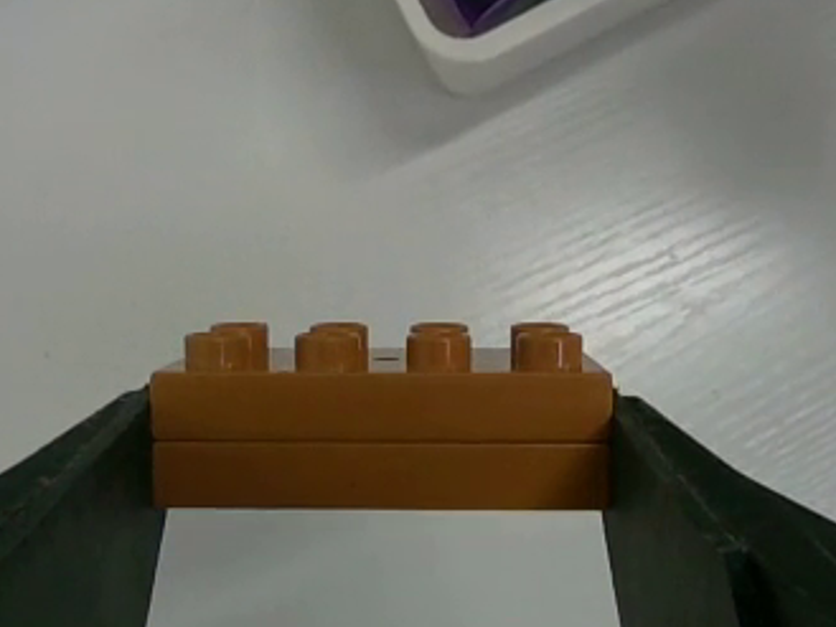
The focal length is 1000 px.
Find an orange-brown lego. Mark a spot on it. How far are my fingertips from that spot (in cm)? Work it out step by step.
Where the fingertips would meet: pixel (383, 417), depth ≈ 14.9 cm
Orange-brown lego: pixel (196, 475), depth ≈ 13.6 cm
Forward = object depth − fingertip depth = 13.6 − 14.9 = -1.3 cm
Right of the fingertips ≈ -2.5 cm
Down from the fingertips ≈ 0.7 cm
Straight-line distance = √(forward² + right² + down²) = √((-1.3)² + (-2.5)² + 0.7²) = 2.9 cm
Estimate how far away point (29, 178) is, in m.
0.300
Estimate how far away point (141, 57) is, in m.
0.305
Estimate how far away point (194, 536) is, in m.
0.288
